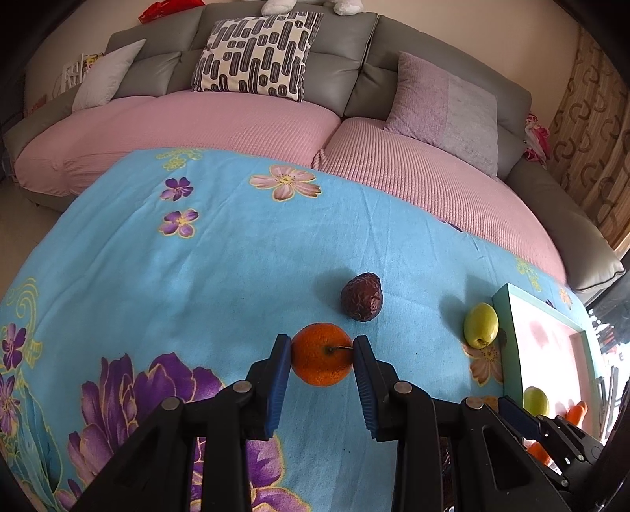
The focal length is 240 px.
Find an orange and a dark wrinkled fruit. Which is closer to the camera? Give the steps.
Orange: pixel (318, 361), depth ≈ 11.5 cm
Dark wrinkled fruit: pixel (362, 295), depth ≈ 18.1 cm
Depths: 11.5 < 18.1
Closer to the camera: orange
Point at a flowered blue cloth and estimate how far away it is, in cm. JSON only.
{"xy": [169, 278], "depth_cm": 17.3}
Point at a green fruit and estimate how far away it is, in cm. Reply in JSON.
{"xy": [482, 320], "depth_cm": 19.3}
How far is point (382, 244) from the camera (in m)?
0.256
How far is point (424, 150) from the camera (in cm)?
51.5
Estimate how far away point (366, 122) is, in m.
0.636
